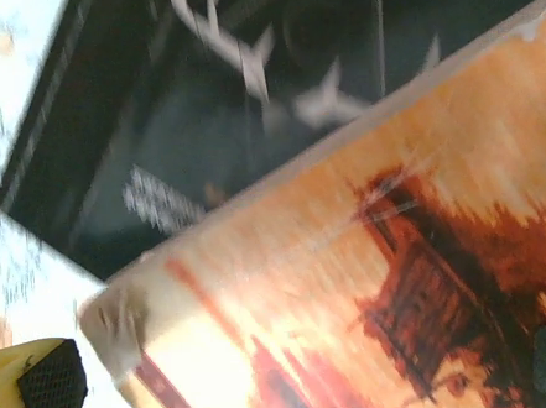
> If a detector's box for the orange book at pixel 435,250 landed squarely on the black book at pixel 222,63, is the box displaced to the right or left of where it belongs?
Left.
> When the orange book at pixel 435,250 is dragged toward the photo's centre, which side of it leads, left or right?
Left.
> Picture a shutter sliding down over the image from the top. Which gets covered first: the orange book at pixel 435,250 or the black book at pixel 222,63?
The black book.
